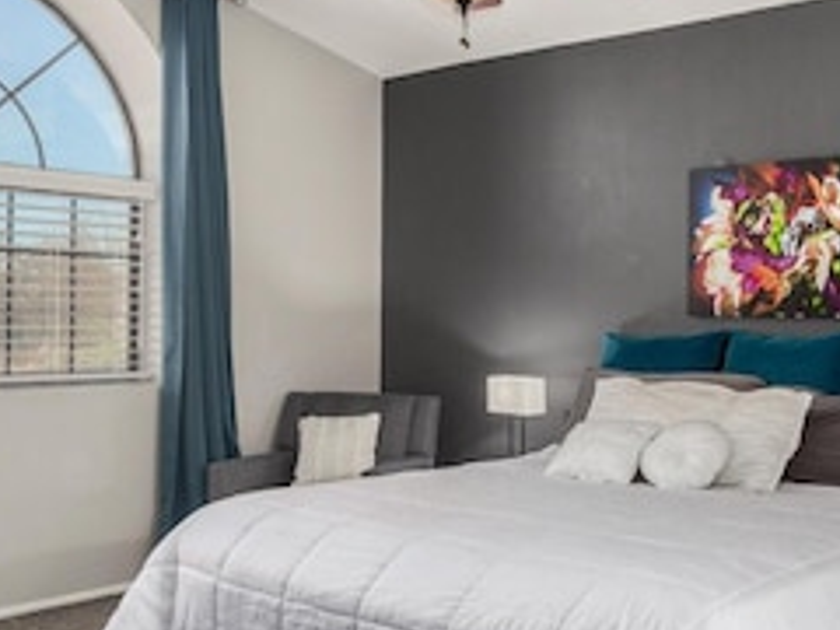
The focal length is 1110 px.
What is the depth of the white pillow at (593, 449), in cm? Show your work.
Endpoints: (545, 474), (656, 428)
Physical size ≈ 39.6 cm
Size in pixels = √((656 - 545)² + (474 - 428)²) = 120 px
Distance from the camera = focal length · physical size / size in pixels = 1110 · 39.6 / 120 = 366.3 cm
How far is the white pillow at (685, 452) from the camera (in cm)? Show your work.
Endpoints: (640, 456), (731, 456)
Physical size ≈ 28.9 cm
Size in pixels = 731 - 640 = 91 px
Distance from the camera = focal length · physical size / size in pixels = 1110 · 28.9 / 91 = 352.5 cm
